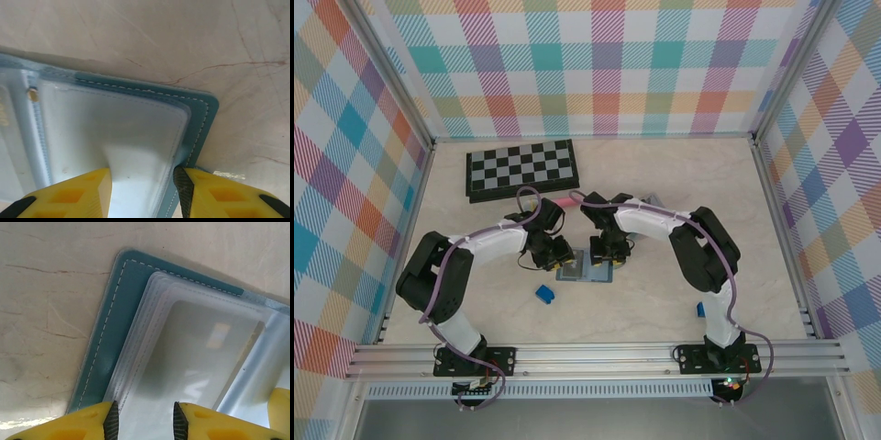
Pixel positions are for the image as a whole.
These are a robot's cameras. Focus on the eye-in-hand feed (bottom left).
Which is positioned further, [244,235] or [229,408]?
[229,408]

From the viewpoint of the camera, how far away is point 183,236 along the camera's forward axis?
0.275ft

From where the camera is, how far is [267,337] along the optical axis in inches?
4.74

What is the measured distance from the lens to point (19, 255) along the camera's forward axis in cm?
6.7

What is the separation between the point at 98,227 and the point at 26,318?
37mm

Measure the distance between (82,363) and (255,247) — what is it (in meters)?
0.09

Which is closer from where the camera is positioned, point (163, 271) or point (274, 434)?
point (274, 434)

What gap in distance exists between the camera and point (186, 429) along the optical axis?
7.1 cm

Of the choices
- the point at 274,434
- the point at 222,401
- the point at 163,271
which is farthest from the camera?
the point at 222,401

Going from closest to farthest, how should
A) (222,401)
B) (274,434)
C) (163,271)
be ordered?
(274,434) → (163,271) → (222,401)

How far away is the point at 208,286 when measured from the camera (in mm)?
97

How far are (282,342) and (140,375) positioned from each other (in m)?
0.08

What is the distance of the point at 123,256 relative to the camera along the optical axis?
0.08 m

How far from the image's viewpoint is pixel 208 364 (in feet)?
0.36

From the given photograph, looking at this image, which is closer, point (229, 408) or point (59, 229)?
point (59, 229)

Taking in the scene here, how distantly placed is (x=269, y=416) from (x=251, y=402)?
0.048 feet

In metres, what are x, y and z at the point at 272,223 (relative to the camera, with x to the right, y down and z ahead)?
(0.053, -0.044, 0.096)

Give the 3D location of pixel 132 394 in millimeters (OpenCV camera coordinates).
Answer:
(-5, 27, 101)

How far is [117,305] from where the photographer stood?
0.09 metres

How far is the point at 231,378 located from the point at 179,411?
0.172 ft

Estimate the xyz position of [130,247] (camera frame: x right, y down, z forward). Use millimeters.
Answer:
(-5, -28, 78)

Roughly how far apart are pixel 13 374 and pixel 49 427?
2.7 centimetres

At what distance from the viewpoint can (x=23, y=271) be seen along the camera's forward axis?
70 millimetres
